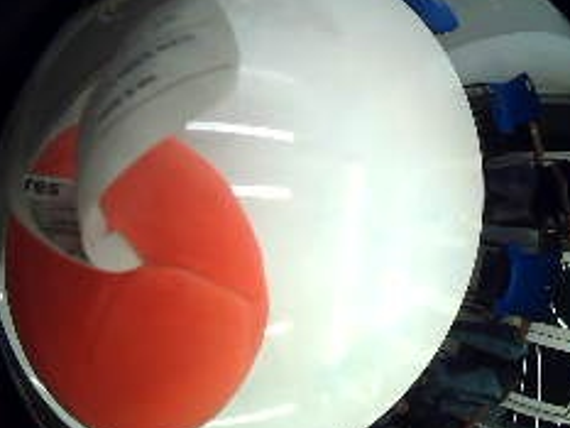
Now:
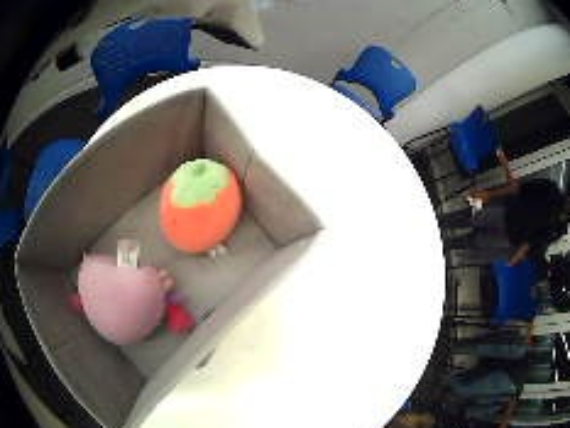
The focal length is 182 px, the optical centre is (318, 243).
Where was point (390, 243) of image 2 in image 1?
[424, 114]
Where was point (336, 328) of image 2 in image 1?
[267, 235]
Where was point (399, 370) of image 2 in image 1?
[402, 360]
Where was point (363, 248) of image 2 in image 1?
[374, 85]
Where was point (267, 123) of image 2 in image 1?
out of view
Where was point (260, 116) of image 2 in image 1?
out of view
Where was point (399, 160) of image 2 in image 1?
[437, 48]
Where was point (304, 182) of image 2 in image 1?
out of view
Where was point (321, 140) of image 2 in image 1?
out of view
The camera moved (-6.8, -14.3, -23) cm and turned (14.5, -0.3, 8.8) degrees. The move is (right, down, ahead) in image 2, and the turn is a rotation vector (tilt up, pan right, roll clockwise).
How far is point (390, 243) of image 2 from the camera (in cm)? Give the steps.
Same point in image 1: (424, 114)
Lens distortion: too large to triangulate
Depth ≈ 46.4 cm
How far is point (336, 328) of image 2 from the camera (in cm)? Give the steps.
Same point in image 1: (267, 235)
Lens distortion: small
With the camera's turn undone = (267, 235) rotated by (-14.5, 0.3, -8.8) degrees = (270, 290)
Disparity in x = 270 - 336 = -66 px
Pixels from centre = 270 - 318 = -48 px
Depth = (focal length × move right - pixels from centre × move ahead) / disparity = (182 × (-6.8) - (-48) × (-23)) / (-66) = (-1237.6 - 1104) / (-66) = -2341.6 / (-66) = 35.5 cm
